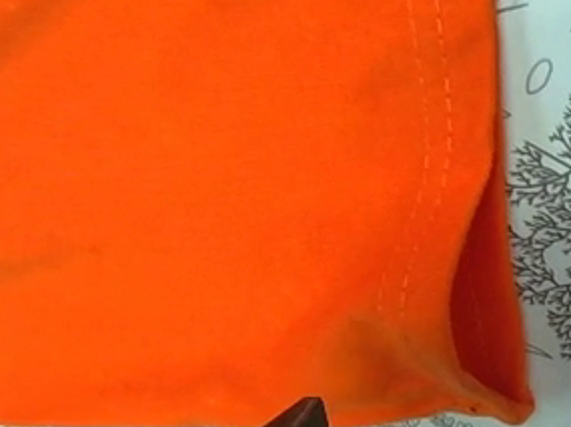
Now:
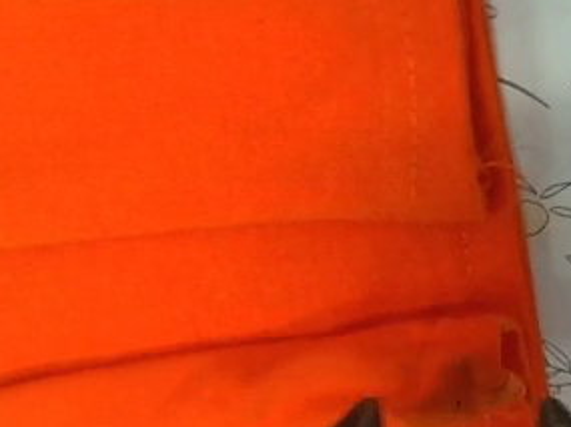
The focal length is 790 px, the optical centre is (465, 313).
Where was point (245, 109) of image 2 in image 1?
out of view
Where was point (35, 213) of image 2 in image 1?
out of view
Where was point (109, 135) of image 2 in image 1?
out of view
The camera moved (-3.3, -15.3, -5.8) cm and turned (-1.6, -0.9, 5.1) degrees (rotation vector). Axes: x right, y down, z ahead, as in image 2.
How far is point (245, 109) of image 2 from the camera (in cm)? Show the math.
Match in image 1: out of view, so can't triangulate
Depth by eye ≈ 16.2 cm
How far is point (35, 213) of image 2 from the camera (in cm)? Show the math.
Match in image 1: out of view, so can't triangulate
Depth by eye ≈ 18.8 cm
